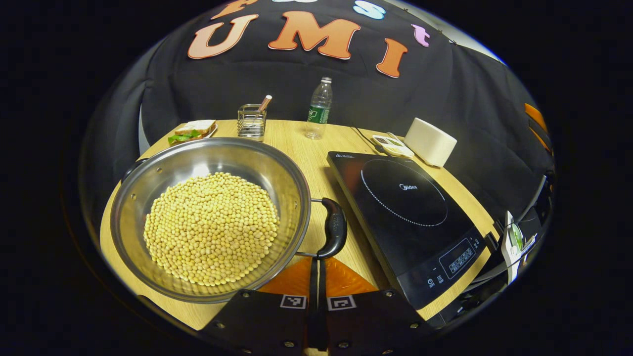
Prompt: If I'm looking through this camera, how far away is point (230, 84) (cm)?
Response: It's about 49.4 cm away.

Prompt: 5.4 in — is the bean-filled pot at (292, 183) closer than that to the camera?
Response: nope

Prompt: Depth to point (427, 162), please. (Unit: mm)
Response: About 522 mm from the camera.

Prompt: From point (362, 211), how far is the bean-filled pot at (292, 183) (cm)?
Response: I'd say 10.4 cm.

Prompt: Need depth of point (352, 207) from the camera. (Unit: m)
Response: I'd estimate 0.222 m.

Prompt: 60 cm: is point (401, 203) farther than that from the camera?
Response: nope

